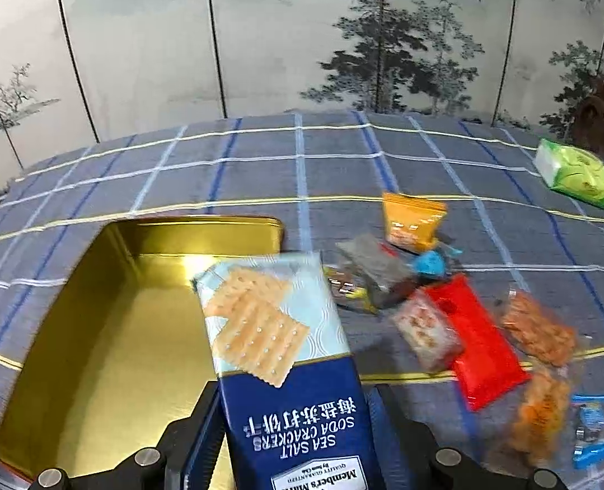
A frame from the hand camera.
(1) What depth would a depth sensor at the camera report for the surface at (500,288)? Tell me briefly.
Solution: About 28.1cm.
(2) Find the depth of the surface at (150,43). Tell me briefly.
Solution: 89.0cm, roughly.
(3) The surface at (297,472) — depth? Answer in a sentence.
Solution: I'd estimate 9.2cm.
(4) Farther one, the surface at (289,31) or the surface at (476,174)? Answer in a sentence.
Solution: The surface at (289,31) sits farther back.
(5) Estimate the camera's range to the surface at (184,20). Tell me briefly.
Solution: Maybe 85.6cm.
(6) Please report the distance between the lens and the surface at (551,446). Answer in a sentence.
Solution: It's 15.6cm away.
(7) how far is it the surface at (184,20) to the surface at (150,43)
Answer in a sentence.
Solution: It's about 13.1cm.
